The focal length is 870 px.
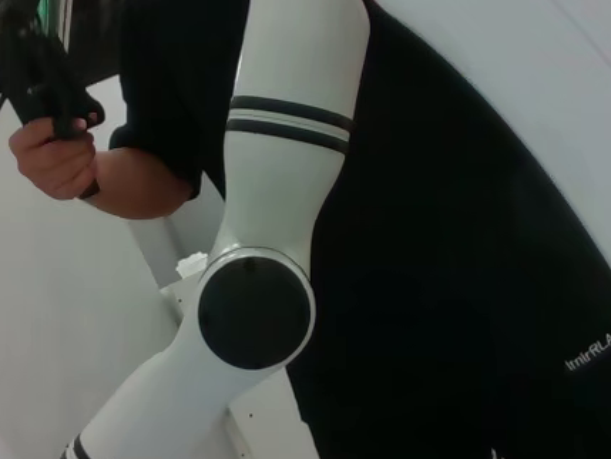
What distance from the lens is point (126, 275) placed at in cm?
192.4

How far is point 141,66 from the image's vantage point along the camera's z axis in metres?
1.063

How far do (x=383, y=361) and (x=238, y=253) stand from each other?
0.545 metres

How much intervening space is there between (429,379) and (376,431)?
0.101m

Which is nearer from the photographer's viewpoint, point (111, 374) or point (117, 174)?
point (117, 174)

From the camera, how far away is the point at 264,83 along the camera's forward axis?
1.506 feet

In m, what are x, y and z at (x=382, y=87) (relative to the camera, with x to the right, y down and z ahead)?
(0.079, -0.148, 0.914)

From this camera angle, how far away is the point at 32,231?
1.824 metres

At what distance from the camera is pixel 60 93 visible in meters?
0.808

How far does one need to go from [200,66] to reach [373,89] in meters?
0.220

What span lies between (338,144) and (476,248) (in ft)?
1.604

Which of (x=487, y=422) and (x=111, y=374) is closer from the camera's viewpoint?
(x=487, y=422)

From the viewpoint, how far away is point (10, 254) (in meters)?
1.790

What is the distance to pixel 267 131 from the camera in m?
0.458

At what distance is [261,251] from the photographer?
18.49 inches

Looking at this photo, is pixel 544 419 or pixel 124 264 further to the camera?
pixel 124 264

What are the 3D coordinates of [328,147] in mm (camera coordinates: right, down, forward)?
(12, -44, 467)
